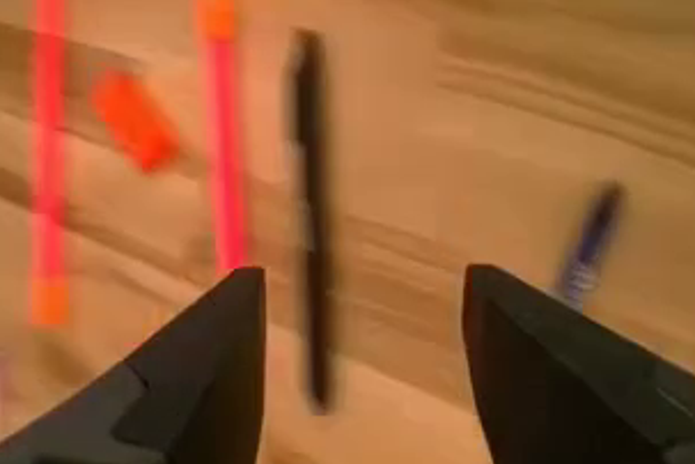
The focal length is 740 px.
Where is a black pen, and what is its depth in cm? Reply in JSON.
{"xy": [313, 136], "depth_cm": 28.8}
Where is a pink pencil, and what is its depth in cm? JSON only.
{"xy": [47, 302], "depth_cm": 36.0}
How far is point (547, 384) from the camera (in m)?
0.08
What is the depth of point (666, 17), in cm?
22.6
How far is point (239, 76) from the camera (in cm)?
30.6
